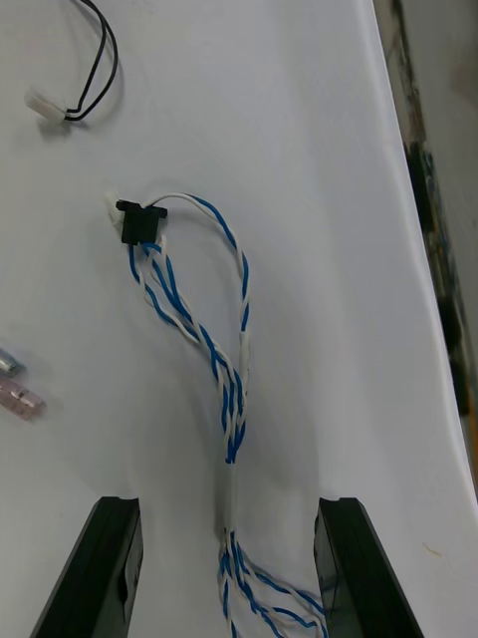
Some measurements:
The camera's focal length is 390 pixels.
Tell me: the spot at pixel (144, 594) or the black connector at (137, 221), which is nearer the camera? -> The black connector at (137, 221).
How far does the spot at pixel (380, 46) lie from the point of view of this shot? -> 9.8 cm.
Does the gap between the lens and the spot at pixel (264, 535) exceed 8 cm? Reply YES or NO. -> YES.
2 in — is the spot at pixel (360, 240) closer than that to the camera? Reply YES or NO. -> NO.
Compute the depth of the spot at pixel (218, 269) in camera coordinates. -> 10.6 cm.
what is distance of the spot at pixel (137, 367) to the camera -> 11.0 cm.
